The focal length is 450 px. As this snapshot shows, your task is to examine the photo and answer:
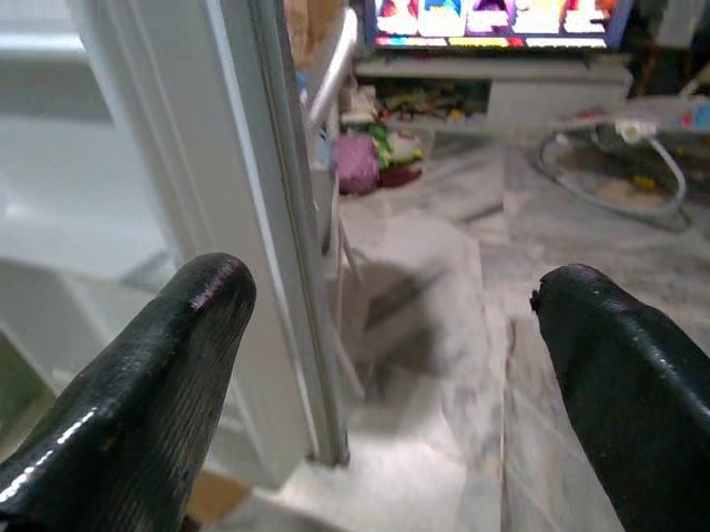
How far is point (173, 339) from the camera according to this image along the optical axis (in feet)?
0.220

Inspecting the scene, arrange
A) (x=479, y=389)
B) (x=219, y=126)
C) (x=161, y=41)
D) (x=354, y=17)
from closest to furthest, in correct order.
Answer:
(x=161, y=41), (x=219, y=126), (x=354, y=17), (x=479, y=389)

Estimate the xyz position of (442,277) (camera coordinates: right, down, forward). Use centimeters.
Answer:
(24.4, 4.8, 126.1)

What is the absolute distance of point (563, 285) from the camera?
93 mm

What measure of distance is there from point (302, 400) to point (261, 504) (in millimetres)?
390

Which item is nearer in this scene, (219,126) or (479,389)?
(219,126)

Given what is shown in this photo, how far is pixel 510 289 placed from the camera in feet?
3.968

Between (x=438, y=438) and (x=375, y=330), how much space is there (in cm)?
31.1

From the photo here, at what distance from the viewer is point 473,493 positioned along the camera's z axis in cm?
81.5

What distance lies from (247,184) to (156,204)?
79 mm

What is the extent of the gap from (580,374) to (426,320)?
1.070 meters

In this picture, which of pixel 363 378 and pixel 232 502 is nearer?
pixel 232 502

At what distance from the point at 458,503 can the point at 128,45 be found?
0.845m

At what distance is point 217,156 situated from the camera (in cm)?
32.9

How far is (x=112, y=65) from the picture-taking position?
0.822ft

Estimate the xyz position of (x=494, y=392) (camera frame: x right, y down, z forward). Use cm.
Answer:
(30.1, 28.6, 96.8)

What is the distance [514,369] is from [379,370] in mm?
302

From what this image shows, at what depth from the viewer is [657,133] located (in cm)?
131.8

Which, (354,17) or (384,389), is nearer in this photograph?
(354,17)

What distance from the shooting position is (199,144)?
312 millimetres

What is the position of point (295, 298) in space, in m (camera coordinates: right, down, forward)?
(-0.059, 0.038, 0.448)

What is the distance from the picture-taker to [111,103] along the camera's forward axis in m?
0.262

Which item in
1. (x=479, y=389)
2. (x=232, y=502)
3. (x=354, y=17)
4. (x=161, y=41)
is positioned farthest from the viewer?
(x=479, y=389)
